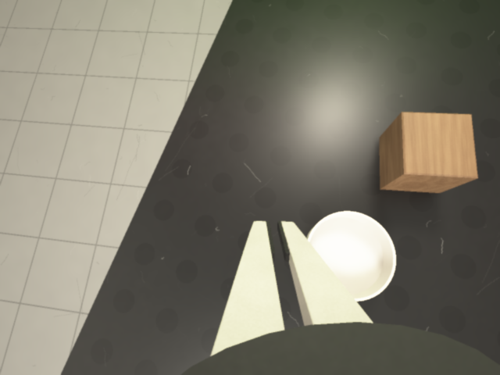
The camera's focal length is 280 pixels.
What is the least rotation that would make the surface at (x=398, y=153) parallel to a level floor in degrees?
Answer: 90
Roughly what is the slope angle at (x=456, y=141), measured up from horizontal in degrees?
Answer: 0
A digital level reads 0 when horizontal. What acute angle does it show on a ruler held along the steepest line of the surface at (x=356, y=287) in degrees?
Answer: 0
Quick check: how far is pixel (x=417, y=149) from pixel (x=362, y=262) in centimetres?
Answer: 9.2
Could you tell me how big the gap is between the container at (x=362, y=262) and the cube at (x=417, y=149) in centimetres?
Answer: 3.3
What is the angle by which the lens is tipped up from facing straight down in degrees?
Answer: 15
